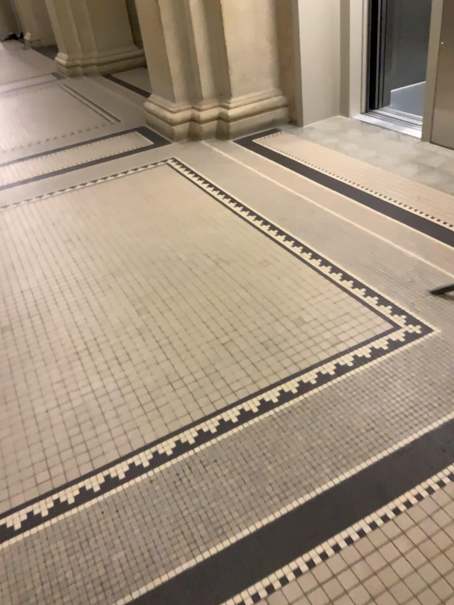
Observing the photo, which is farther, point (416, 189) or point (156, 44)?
point (156, 44)

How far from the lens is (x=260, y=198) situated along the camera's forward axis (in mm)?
3131

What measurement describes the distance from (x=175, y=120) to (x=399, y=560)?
3.72 m

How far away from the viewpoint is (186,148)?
4.08 m

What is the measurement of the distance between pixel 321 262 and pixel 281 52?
7.98 feet

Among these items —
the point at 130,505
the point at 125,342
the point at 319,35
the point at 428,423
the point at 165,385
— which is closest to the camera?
the point at 130,505

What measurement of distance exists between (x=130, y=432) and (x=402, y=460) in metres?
0.87

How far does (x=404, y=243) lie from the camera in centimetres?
251

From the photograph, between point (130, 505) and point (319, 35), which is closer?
point (130, 505)

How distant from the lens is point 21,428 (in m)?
1.79

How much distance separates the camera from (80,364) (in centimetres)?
204

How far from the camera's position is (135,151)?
13.9 feet

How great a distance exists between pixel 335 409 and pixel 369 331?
433mm

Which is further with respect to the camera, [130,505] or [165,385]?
[165,385]

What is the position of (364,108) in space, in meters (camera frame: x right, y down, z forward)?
(1.19, -1.61, 4.35)

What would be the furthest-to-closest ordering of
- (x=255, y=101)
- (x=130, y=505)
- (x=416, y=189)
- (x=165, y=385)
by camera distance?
(x=255, y=101) → (x=416, y=189) → (x=165, y=385) → (x=130, y=505)

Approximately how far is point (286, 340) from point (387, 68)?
3579mm

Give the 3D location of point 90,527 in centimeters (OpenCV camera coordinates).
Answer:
(-39, 66, 145)

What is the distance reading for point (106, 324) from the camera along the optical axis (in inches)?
88.3

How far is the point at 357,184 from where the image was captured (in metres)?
3.14

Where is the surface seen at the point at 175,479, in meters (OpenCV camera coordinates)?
(-0.15, 0.56, 1.54)

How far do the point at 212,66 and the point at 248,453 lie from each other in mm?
3348

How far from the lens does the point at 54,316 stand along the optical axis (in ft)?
7.68
